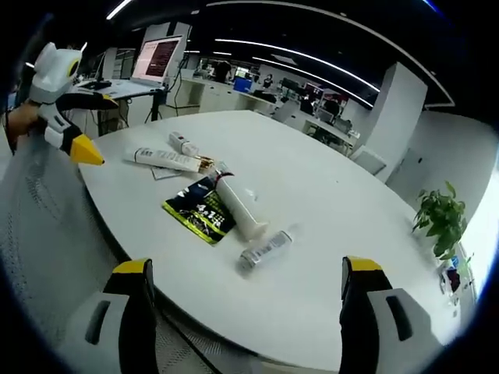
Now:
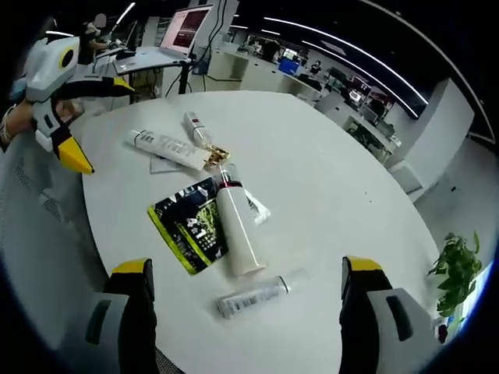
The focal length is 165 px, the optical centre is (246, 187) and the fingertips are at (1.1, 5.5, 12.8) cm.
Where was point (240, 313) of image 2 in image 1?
[260, 261]
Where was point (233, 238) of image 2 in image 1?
[238, 210]
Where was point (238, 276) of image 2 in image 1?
[249, 240]
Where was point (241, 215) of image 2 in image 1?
[239, 193]
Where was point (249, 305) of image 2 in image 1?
[267, 252]
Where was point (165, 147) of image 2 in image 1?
[164, 158]
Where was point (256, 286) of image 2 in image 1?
[265, 241]
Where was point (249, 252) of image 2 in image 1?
[254, 214]
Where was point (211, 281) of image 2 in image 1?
[229, 246]
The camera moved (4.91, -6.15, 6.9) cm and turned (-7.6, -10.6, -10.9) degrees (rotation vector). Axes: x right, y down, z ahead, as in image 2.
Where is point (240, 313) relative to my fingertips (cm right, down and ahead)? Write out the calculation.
Same point in image 1: (260, 261)
Lens distortion: too large to triangulate
Depth by eye ≈ 14.0 cm
Right of the camera ≈ -0.7 cm
Down from the camera ≈ 13.7 cm
From the fingertips = (right, down, depth) - fingertips = (-0.7, 13.7, 14.0) - (1.1, 5.5, 12.8) = (-1.8, 8.2, 1.2) cm
Would closing now pinch that exact spot? no
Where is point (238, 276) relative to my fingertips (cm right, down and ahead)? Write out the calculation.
Same point in image 1: (249, 240)
Lens distortion: too large to triangulate
Depth by eye ≈ 19.3 cm
Right of the camera ≈ -1.1 cm
Down from the camera ≈ 11.7 cm
From the fingertips = (right, down, depth) - fingertips = (-1.1, 11.7, 19.3) - (1.1, 5.5, 12.8) = (-2.2, 6.2, 6.5) cm
Would closing now pinch that exact spot? no
